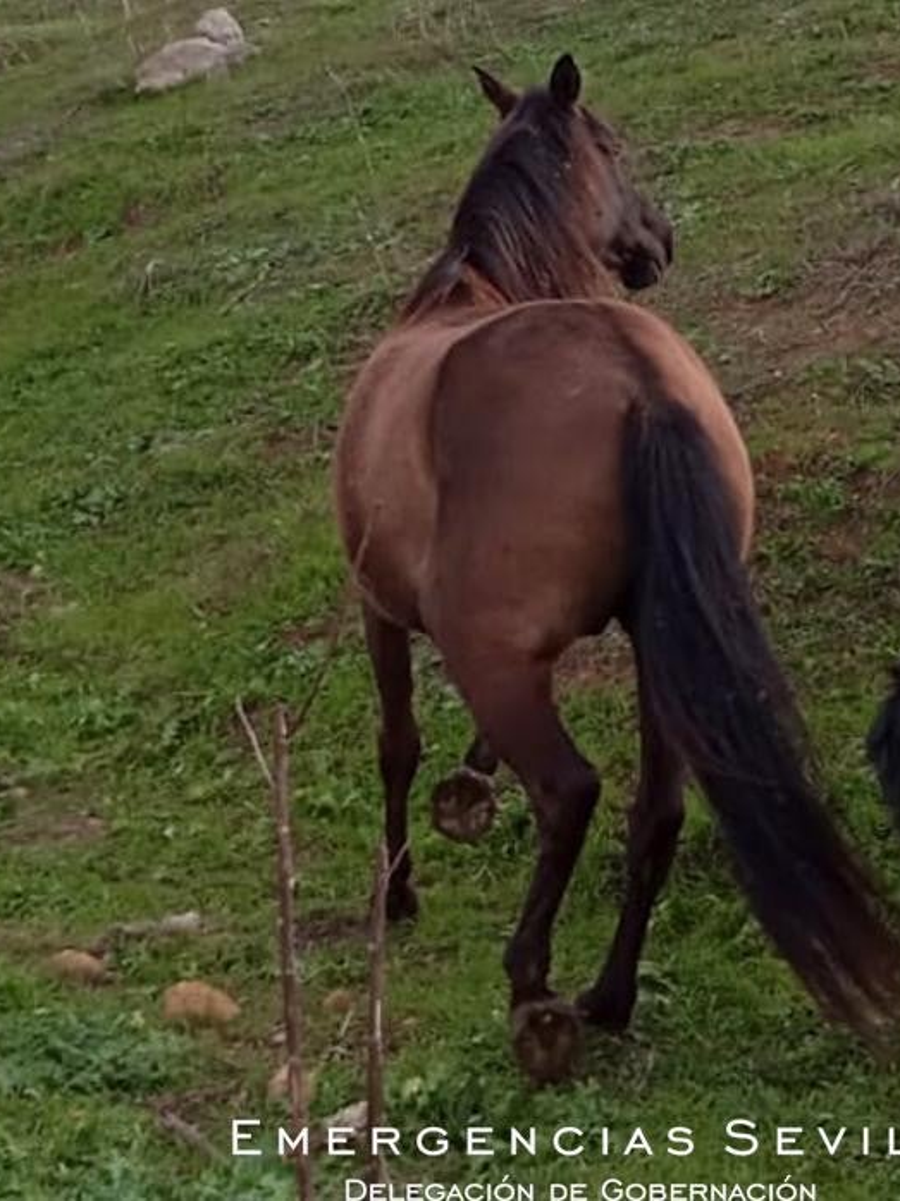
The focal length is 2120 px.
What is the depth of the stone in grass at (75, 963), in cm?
603.5
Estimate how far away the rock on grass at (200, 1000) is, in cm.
560.5
